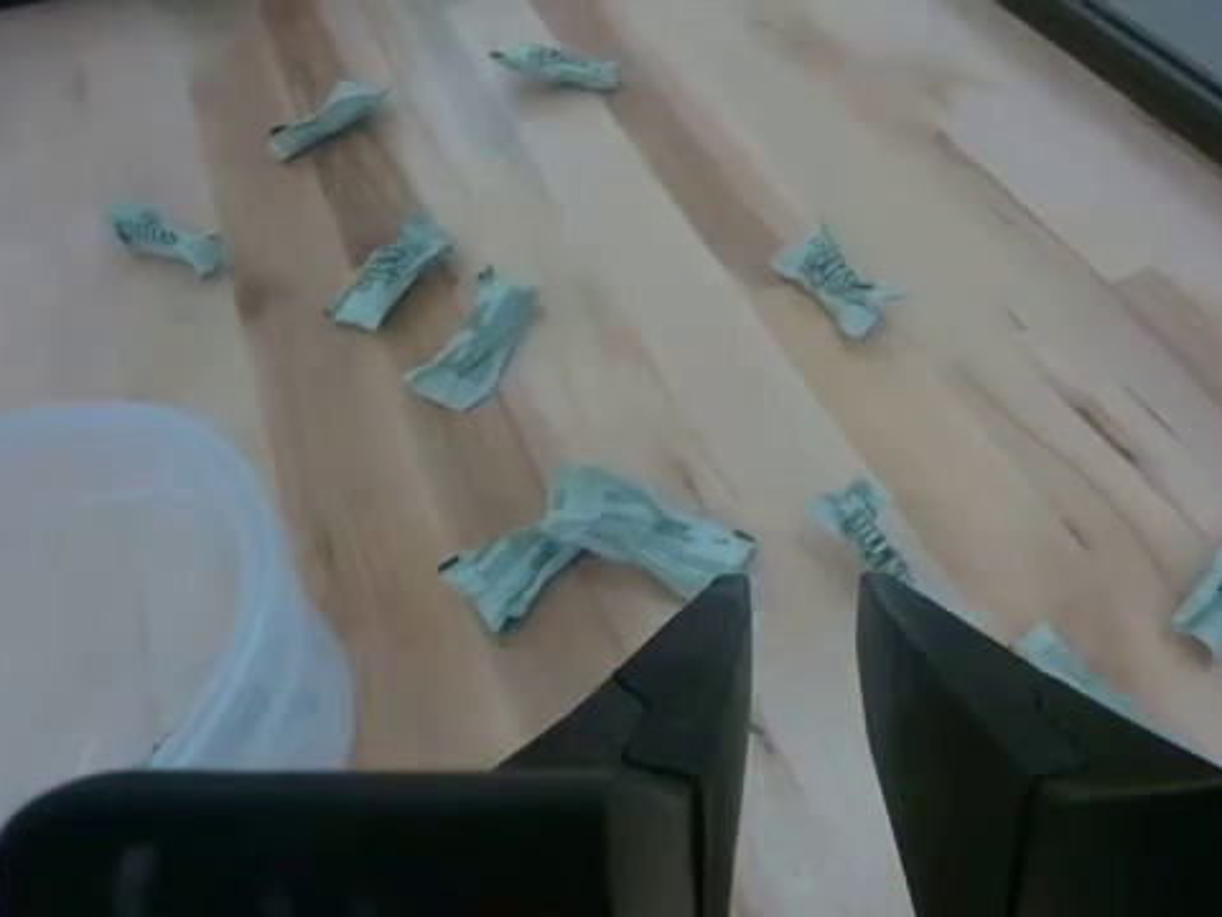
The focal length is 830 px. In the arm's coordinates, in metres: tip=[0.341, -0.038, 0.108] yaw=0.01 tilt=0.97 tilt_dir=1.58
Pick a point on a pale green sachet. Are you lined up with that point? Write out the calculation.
Pale green sachet: pixel (454, 380)
Going straight down, the gripper lands at: (765, 817)
Gap right in the picture ≈ -0.107 m
Gap up in the picture ≈ 0.143 m
Picture right, in the arm's axes = (cos(yaw), sin(yaw)) = (cos(0.01), sin(0.01)) = (1.000, 0.010)
Picture up, in the arm's axes = (-sin(yaw), cos(yaw)) = (-0.010, 1.000)
Move = gap right × picture right + gap up × picture up = -0.107 × (1.000, 0.010) + 0.143 × (-0.010, 1.000) = (-0.108, 0.142) m
New position = tip + move = (0.341, -0.038) + (-0.108, 0.142) = (0.233, 0.104) m
Length of the move = √((-0.108)² + 0.142²) = 0.178 m
Lined up (within 0.02 m)? 0.178 ≥ 0.02, so no
